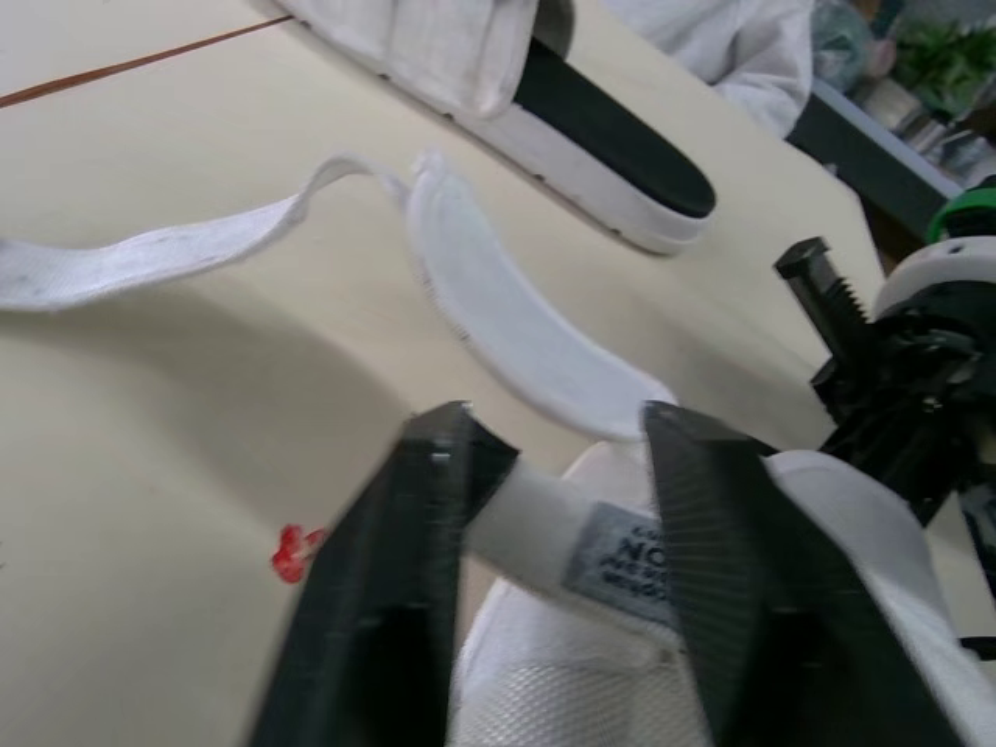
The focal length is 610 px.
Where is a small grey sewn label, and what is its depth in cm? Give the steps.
Position in the image: (617, 568)
Endpoints: (616, 607), (646, 517)
Apparent size = sqrt((646 - 616)^2 + (607 - 517)^2) = 95 px
Actual size ≈ 1.4 cm
Distance = focal length * actual size / apparent size = 610 * 1.4 / 95 = 9.0 cm
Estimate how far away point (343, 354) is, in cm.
15.9
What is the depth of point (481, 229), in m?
0.137
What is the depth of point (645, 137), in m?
0.318
